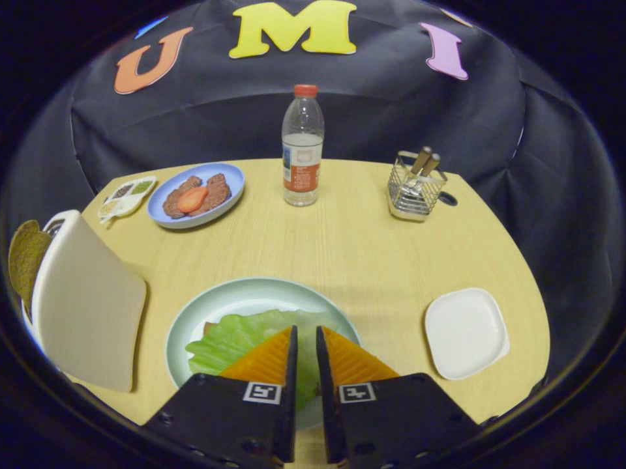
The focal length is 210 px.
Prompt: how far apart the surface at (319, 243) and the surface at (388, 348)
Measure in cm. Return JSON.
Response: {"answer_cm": 19.3}

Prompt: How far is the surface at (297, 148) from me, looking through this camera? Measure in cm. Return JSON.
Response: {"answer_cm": 27.9}

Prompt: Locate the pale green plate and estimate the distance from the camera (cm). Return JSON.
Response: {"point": [201, 307], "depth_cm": 19.8}

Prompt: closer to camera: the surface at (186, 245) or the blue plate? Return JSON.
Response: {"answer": "surface at (186, 245)"}

